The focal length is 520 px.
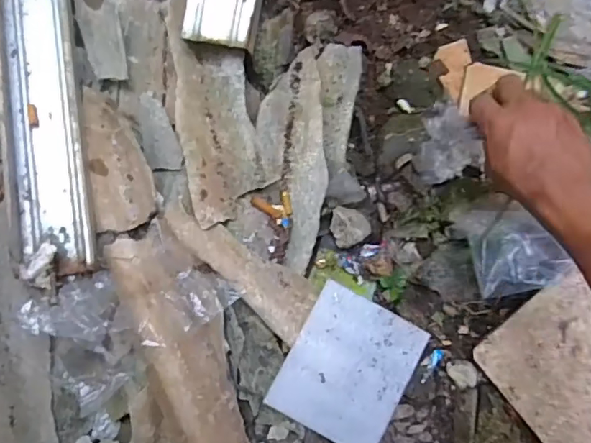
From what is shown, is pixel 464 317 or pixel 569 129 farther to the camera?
pixel 464 317

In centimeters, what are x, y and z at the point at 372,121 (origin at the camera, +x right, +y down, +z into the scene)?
(8.6, -11.4, 59.8)

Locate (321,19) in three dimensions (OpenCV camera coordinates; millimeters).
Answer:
(30, -237, 613)

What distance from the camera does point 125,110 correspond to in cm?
57.0

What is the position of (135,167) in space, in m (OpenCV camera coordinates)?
(-0.170, -0.057, 0.545)

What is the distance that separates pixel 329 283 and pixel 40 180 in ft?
1.03

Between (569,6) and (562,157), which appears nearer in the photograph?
(562,157)

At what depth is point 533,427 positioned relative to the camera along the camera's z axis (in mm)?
531

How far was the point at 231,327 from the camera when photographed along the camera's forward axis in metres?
0.52

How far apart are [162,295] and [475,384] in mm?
331

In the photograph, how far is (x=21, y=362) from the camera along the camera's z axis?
490 millimetres

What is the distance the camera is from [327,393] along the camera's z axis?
1.694 feet

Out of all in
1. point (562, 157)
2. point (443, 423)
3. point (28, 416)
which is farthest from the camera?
point (443, 423)

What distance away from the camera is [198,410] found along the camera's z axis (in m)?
0.50

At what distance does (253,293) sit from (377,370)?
147 millimetres

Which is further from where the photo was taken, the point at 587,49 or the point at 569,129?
the point at 587,49

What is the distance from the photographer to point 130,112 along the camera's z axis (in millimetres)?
572

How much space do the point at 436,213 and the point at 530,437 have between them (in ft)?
0.80

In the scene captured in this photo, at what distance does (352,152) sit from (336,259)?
12.7 centimetres

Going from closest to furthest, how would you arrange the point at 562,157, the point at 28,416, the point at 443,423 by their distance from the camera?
1. the point at 562,157
2. the point at 28,416
3. the point at 443,423

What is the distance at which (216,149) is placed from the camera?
1.882ft

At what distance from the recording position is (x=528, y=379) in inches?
21.18

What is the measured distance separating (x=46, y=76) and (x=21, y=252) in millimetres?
190
